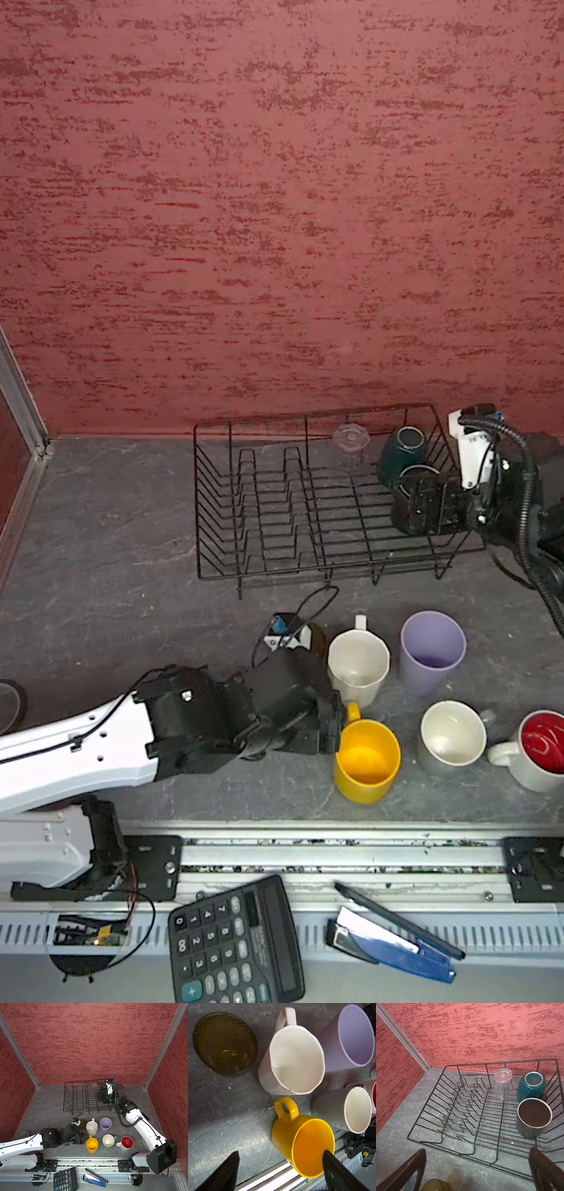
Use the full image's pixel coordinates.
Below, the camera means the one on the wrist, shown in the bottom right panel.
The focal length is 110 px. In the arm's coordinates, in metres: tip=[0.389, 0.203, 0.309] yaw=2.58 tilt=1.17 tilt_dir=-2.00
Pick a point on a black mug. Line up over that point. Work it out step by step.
Black mug: at (534, 1117)
Going straight down, the gripper lands at: (505, 1176)
Error right in the image ~ 0.101 m
Error up in the image ~ 0.104 m
Image right, in the arm's axes = (cos(yaw), sin(yaw)) = (cos(2.58), sin(2.58)) = (-0.846, 0.533)
Image up, in the arm's axes = (-sin(yaw), cos(yaw)) = (-0.533, -0.846)
Move = error right * image right + error up * image up = 0.101 * (-0.846, 0.533) + 0.104 * (-0.533, -0.846) = (-0.141, -0.034) m
Target = tip + move = (0.389, 0.203) + (-0.141, -0.034) = (0.248, 0.169) m
Length of the move = sqrt((-0.141)**2 + (-0.034)**2) = 0.145 m
Lined up already (within 0.02 m)? 0.145 >= 0.02, so no
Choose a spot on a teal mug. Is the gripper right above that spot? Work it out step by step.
Teal mug: at (531, 1084)
Going straight down, the gripper lands at: (505, 1176)
Error right in the image ~ 0.120 m
Error up in the image ~ 0.185 m
Image right, in the arm's axes = (cos(yaw), sin(yaw)) = (cos(2.58), sin(2.58)) = (-0.846, 0.533)
Image up, in the arm's axes = (-sin(yaw), cos(yaw)) = (-0.533, -0.846)
Move = error right * image right + error up * image up = 0.120 * (-0.846, 0.533) + 0.185 * (-0.533, -0.846) = (-0.200, -0.093) m
Target = tip + move = (0.389, 0.203) + (-0.200, -0.093) = (0.189, 0.110) m
Length of the move = sqrt((-0.200)**2 + (-0.093)**2) = 0.221 m
Lined up (within 0.02 m)? 0.221 >= 0.02, so no
